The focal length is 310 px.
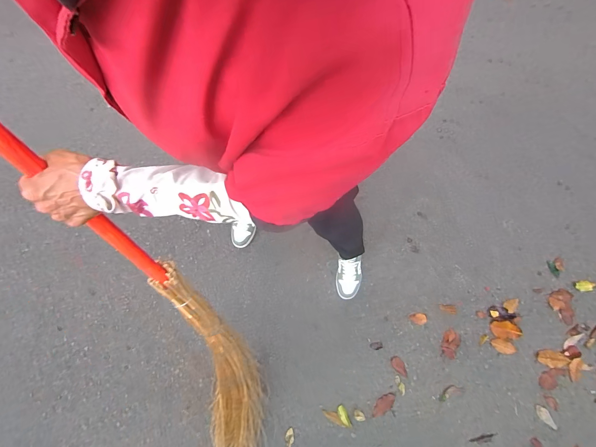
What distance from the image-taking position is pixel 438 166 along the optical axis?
129.7cm

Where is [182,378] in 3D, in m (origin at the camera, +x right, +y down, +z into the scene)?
(-0.392, 0.524, 1.035)

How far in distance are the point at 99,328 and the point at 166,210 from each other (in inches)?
37.97

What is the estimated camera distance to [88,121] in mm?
1334

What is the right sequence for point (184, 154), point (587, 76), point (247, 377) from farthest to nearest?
point (587, 76) → point (247, 377) → point (184, 154)

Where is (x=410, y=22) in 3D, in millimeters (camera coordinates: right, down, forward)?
(42, -74, 112)

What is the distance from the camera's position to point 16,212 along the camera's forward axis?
47.48 inches

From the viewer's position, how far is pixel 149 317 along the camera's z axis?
110.4cm

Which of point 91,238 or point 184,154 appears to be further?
point 91,238

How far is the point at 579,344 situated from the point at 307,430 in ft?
3.23

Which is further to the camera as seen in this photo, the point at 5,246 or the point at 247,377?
the point at 5,246

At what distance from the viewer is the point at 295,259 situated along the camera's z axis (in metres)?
1.19

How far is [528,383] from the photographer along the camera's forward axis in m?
1.03

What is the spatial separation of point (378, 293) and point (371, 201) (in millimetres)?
367

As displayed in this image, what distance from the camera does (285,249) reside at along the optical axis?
119.3 centimetres

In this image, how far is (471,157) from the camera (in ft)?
4.32

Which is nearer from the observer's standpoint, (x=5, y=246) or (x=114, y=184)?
(x=114, y=184)

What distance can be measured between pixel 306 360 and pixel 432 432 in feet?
1.52

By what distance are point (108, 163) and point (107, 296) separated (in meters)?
0.96

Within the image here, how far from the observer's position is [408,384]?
1.04 meters

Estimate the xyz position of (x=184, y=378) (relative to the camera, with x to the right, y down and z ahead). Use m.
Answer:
(-0.386, 0.524, 1.035)

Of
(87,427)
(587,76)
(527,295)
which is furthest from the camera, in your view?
(587,76)

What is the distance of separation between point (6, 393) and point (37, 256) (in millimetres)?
459
